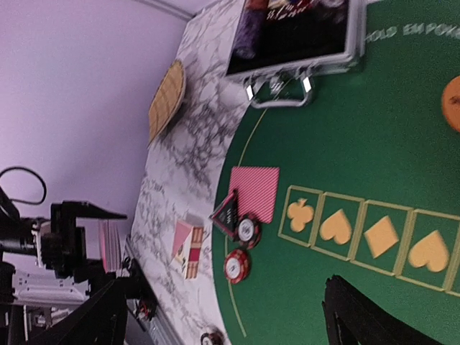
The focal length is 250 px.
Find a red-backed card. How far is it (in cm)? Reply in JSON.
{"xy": [256, 183], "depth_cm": 30.6}
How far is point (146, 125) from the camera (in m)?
0.699
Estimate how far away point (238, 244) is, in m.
0.313
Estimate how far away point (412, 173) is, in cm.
15.8
